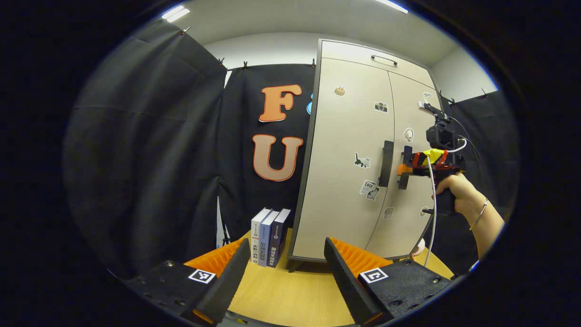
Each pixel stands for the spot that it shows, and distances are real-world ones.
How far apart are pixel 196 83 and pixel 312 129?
78.6 cm

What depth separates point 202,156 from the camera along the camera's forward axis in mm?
831

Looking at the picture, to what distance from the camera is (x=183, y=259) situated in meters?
0.58

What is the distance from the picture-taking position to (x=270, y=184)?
1.00 metres

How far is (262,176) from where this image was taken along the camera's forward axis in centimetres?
98.6

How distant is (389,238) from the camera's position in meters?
0.40

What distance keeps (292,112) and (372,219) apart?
831 millimetres

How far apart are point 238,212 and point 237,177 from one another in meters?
0.31

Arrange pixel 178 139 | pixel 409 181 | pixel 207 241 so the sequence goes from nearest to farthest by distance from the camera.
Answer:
pixel 409 181
pixel 178 139
pixel 207 241

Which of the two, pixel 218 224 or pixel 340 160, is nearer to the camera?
pixel 340 160

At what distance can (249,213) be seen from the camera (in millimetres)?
1052

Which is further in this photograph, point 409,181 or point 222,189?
point 222,189

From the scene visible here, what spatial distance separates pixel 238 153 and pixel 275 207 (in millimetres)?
503

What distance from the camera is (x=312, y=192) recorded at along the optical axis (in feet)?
1.44

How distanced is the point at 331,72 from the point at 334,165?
0.36 metres

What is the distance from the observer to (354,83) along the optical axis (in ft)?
1.36

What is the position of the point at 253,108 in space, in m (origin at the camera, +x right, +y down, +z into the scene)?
(-0.260, -0.438, 0.990)

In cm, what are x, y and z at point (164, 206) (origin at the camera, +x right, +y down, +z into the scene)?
(-61.9, 23.4, 52.9)

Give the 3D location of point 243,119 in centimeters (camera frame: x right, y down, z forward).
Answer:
(-33.4, -36.1, 101.7)

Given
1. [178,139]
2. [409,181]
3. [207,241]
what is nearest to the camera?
[409,181]

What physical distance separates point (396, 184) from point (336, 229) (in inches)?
10.06

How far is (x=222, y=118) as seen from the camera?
3.172 feet

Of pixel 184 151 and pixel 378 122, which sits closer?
pixel 378 122
